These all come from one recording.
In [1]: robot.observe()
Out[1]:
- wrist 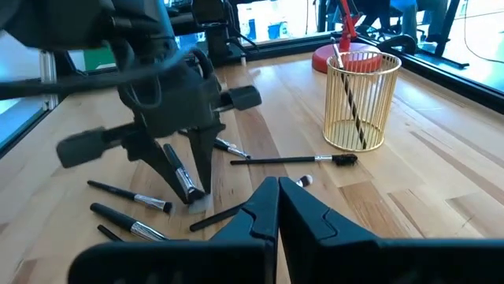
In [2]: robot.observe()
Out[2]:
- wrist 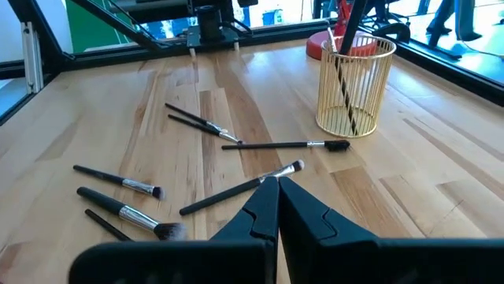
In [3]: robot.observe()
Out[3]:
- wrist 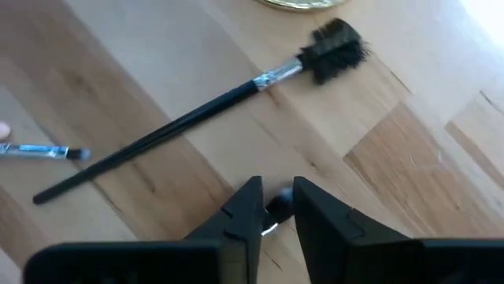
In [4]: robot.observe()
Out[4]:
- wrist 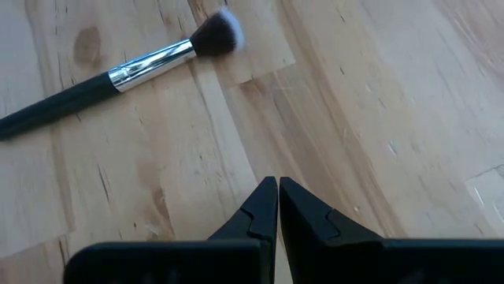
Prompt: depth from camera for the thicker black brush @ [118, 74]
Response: 13.1 cm.

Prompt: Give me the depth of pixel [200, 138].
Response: 12.8 cm.

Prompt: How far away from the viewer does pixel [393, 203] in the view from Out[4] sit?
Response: 11.4 cm.

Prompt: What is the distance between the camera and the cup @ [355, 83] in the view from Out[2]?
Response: 28.0 cm.

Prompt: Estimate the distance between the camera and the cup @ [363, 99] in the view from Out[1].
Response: 28.5 cm.

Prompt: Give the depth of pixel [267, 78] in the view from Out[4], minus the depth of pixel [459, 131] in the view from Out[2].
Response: -17.2 cm.

